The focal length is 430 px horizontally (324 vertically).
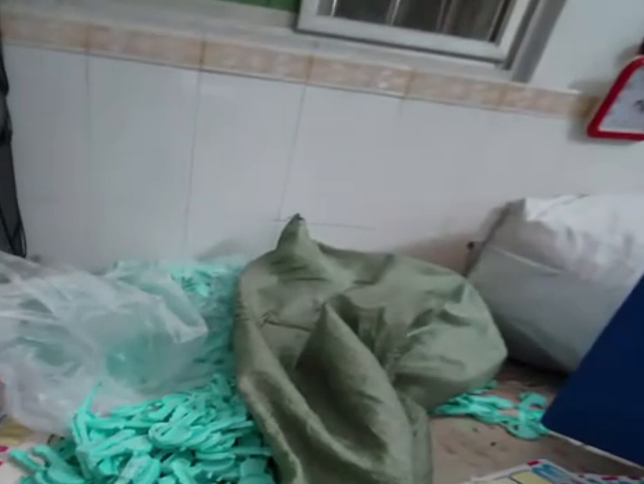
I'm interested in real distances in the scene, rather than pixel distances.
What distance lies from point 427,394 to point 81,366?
0.543m

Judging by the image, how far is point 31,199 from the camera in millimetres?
1085

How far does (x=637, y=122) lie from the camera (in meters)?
1.458

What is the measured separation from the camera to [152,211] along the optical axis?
1187 millimetres

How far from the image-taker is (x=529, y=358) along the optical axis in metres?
1.016

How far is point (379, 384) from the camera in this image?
49.4cm

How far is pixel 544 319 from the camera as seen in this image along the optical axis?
983 mm

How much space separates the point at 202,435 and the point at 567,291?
2.704 feet

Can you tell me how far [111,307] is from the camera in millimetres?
529

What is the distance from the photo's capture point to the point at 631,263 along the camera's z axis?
0.986 meters

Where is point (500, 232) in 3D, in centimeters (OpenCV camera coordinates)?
(38.7, -0.8, 113.5)

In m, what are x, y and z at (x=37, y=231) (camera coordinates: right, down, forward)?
(-0.738, -0.054, 1.083)

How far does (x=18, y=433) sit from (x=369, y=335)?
19.94 inches

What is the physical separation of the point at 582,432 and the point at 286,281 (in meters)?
0.617

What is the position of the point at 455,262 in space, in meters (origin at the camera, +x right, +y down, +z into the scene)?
(0.312, 0.077, 1.171)

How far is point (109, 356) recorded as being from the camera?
1.818ft
